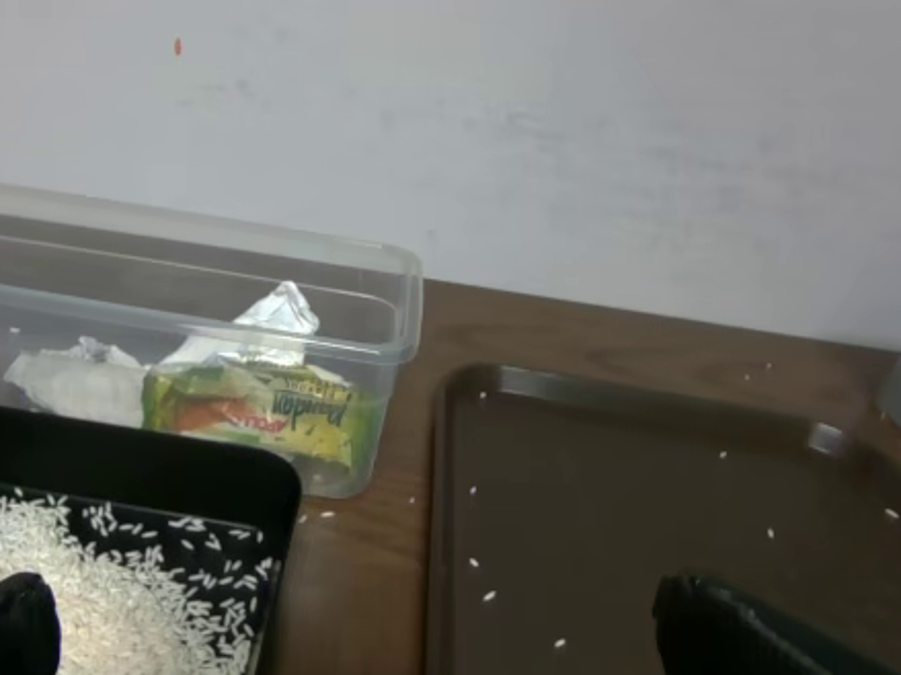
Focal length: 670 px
How far should the end effector advance along its axis to be level with the brown tray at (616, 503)? Roughly is fine.
Answer:
0.23 metres
Identify whether the brown tray is left or right of the gripper in the image.
Answer:
Right
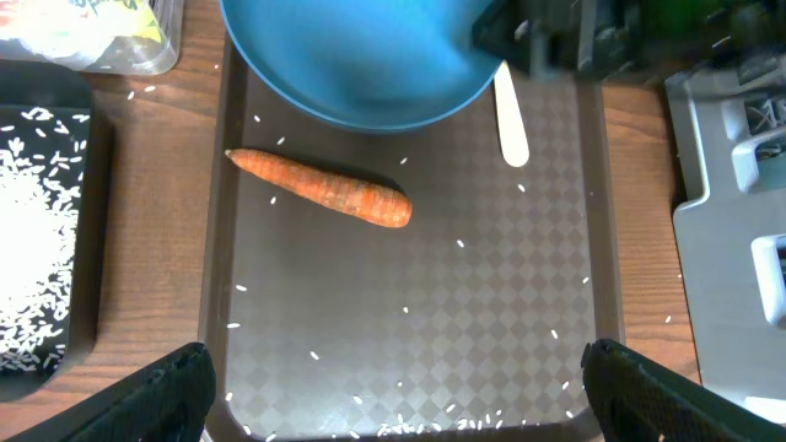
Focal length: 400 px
How far should the end effector advance along its axis to be level with the tray at (317, 275)? Roughly is fine.
Answer:
0.16 metres
Identify whether the tray at (317, 275) is left or right of the gripper in the image.
Answer:
Left
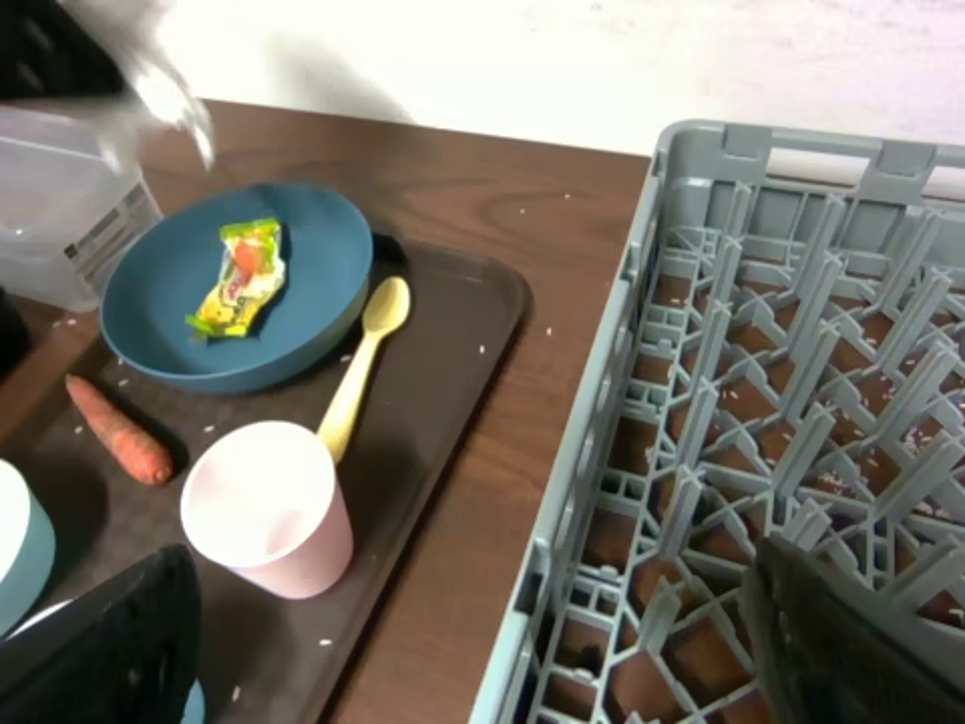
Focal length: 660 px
How far should the end effector advance along its axis to be level with the yellow spoon? Roughly is fine.
Answer:
0.39 metres
Identify whether the yellow spoon is left or right of the gripper in the image.
Answer:
Left
